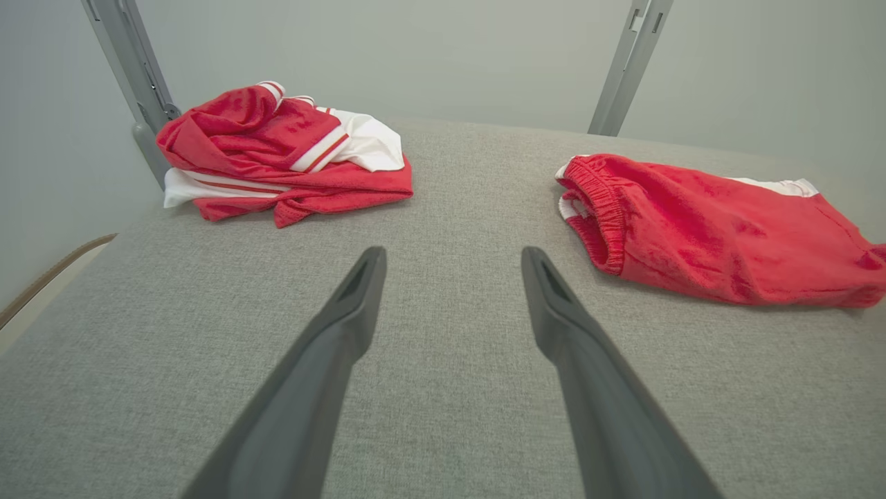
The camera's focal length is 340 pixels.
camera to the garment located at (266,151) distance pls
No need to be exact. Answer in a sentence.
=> It's about 286 millimetres away.
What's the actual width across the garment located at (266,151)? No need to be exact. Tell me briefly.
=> Close to 119 millimetres.
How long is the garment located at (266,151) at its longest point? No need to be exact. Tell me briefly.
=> About 201 millimetres, I think.
